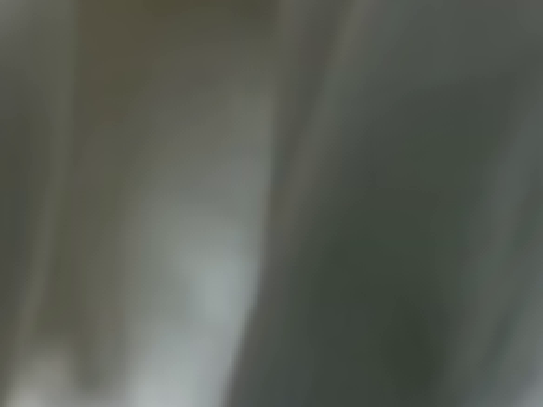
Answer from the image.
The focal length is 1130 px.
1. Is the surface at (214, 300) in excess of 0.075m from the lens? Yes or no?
yes
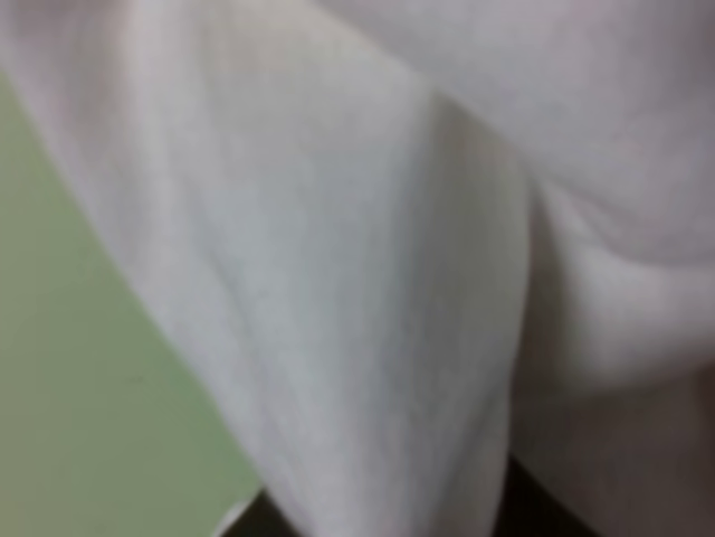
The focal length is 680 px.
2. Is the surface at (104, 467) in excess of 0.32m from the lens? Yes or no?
no
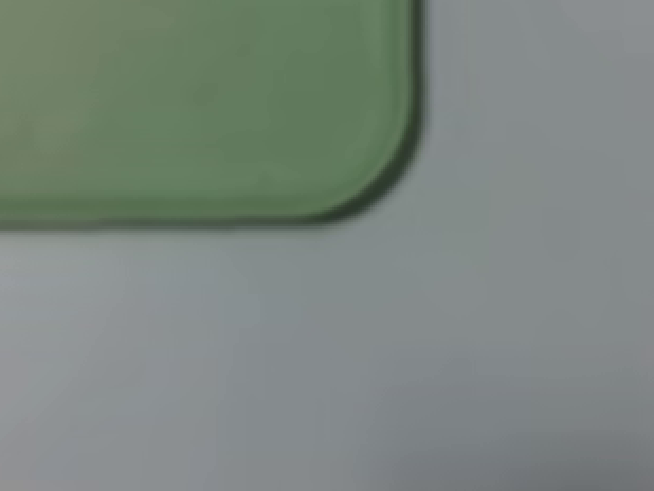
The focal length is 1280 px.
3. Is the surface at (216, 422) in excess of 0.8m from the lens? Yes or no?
no
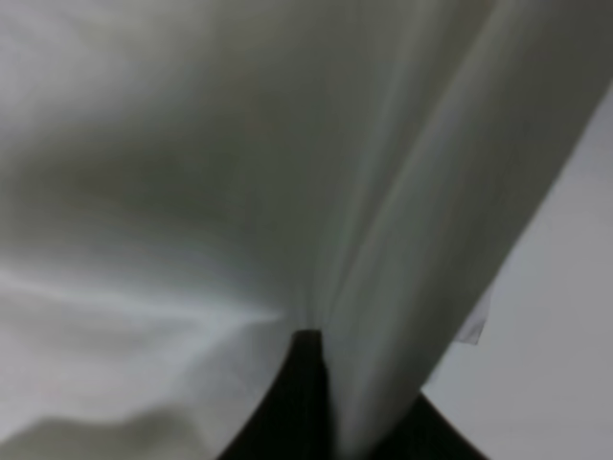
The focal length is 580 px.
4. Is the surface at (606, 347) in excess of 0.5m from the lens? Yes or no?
no
